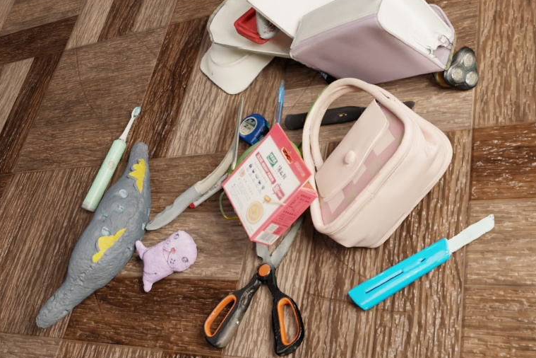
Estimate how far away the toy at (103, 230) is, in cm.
109.2
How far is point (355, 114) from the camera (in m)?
0.987
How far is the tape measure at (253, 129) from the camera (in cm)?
108.4
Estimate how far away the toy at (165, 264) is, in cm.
102.8
